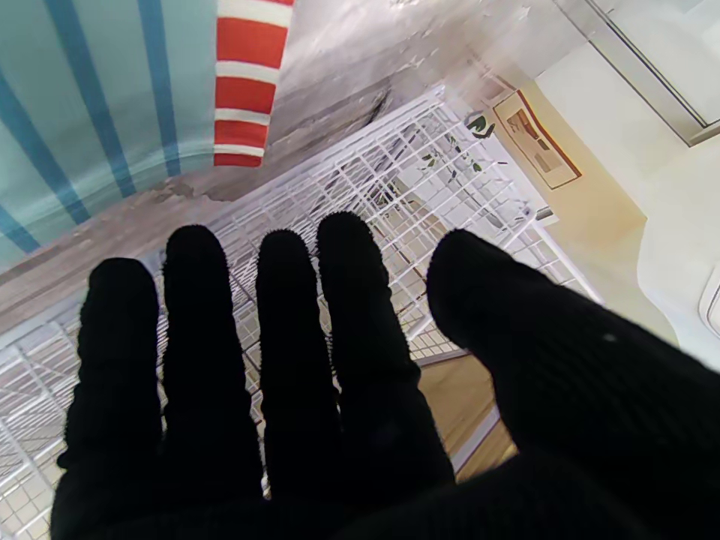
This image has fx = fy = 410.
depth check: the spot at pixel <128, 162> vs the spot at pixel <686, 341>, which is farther The spot at pixel <686, 341>
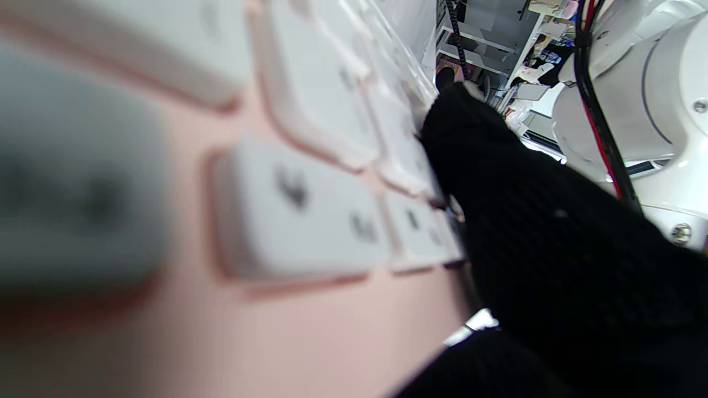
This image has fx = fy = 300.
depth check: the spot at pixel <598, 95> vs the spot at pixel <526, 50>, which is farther The spot at pixel <526, 50>
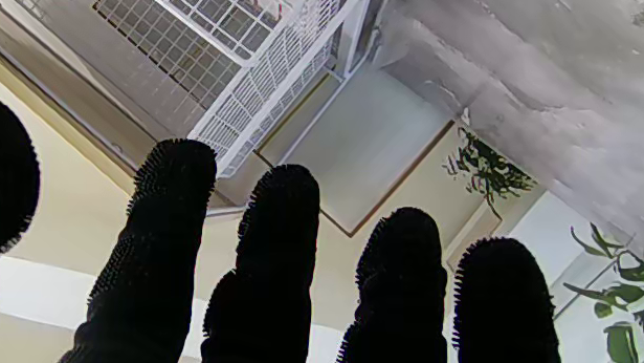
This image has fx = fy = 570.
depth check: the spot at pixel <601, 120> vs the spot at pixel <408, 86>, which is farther The spot at pixel <408, 86>
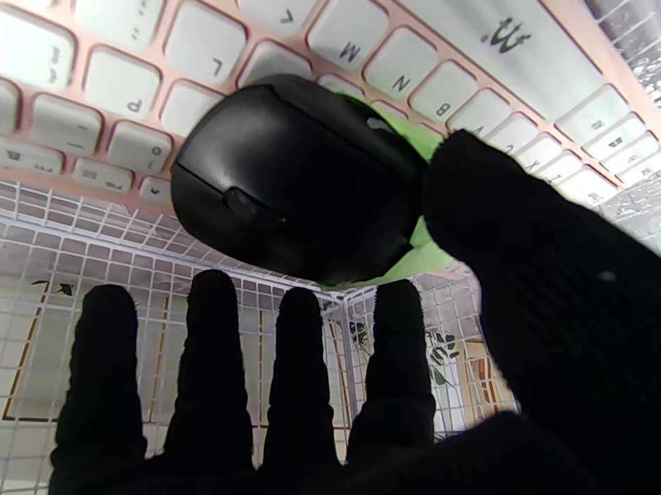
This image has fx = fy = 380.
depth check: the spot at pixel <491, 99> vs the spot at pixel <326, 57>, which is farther The spot at pixel <491, 99>
